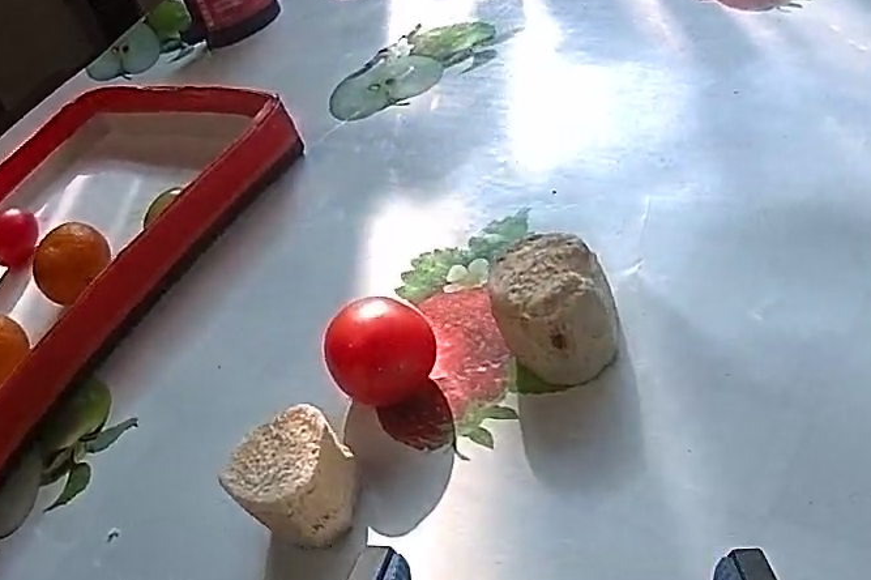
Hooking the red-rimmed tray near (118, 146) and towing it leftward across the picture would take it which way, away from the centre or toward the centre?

away from the centre

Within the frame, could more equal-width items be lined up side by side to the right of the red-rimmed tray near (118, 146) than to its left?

yes

